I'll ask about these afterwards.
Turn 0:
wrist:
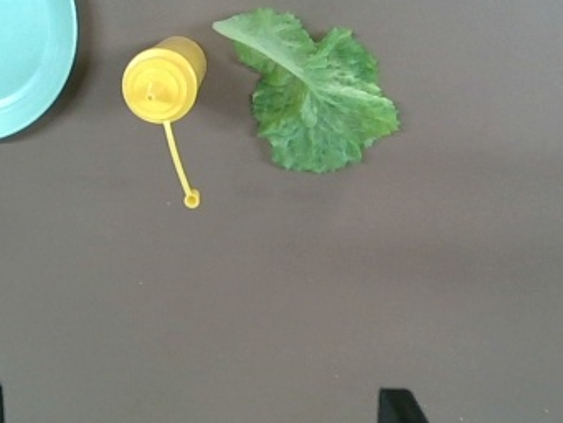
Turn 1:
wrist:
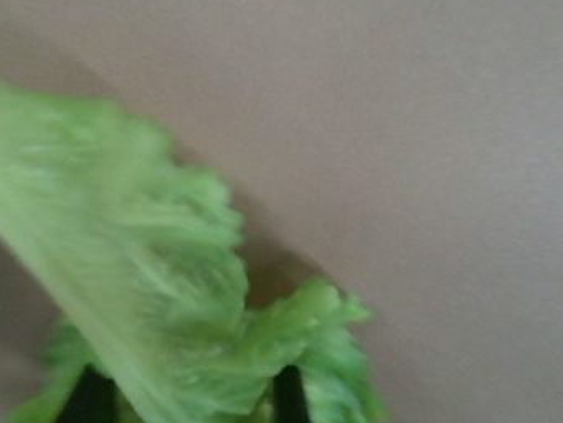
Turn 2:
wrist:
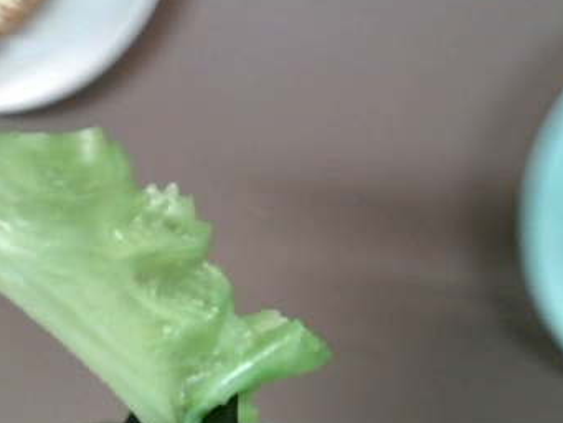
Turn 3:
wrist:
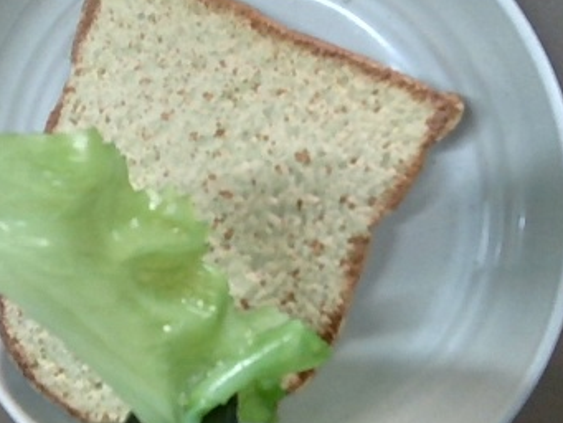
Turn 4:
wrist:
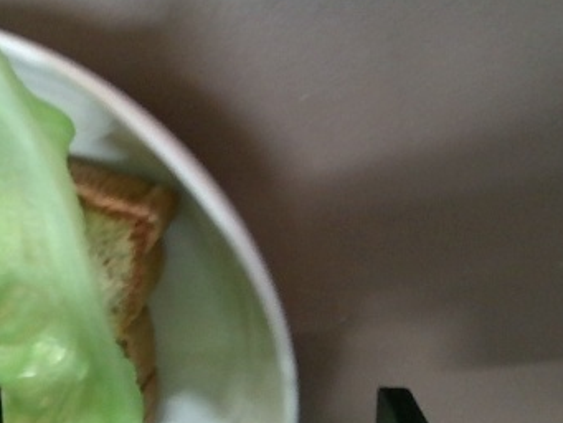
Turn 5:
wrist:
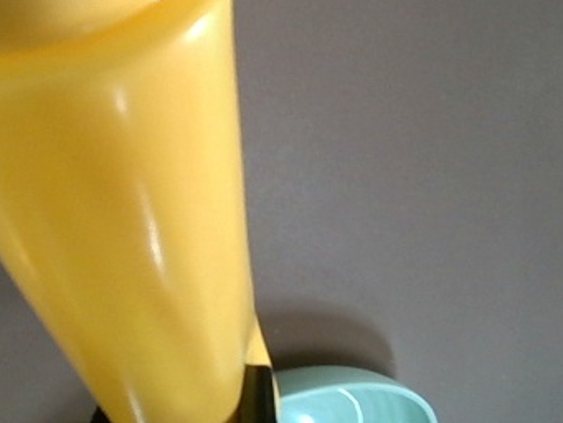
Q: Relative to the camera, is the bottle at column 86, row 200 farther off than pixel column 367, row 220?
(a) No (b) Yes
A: (a) No
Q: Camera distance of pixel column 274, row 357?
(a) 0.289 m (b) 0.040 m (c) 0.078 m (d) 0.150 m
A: (a) 0.289 m
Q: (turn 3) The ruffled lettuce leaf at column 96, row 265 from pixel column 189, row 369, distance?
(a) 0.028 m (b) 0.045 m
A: (a) 0.028 m
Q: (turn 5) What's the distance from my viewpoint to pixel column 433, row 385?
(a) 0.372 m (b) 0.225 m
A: (a) 0.372 m
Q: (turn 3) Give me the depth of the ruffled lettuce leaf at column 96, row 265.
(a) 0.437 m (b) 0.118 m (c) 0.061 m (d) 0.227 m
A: (b) 0.118 m
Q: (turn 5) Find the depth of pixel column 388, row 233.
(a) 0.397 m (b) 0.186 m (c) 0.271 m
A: (c) 0.271 m
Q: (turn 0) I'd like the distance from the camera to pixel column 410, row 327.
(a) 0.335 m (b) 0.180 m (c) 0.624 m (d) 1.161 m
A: (c) 0.624 m
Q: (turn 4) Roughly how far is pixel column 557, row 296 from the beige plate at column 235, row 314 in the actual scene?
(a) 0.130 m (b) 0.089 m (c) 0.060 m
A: (b) 0.089 m
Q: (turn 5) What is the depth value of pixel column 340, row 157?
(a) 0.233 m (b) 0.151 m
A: (a) 0.233 m
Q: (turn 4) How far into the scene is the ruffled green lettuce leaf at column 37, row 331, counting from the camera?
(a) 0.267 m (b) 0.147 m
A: (b) 0.147 m
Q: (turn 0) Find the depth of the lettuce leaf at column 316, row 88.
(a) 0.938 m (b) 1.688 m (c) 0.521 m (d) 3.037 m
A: (c) 0.521 m
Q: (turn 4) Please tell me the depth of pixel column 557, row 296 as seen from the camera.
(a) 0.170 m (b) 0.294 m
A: (a) 0.170 m
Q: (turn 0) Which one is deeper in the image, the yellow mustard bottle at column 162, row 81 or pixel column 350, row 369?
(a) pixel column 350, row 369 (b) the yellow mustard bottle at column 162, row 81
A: (a) pixel column 350, row 369
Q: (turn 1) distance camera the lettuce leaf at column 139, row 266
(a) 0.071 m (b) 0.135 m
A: (b) 0.135 m
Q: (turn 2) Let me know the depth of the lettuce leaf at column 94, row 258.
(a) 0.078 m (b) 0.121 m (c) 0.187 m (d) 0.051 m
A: (b) 0.121 m
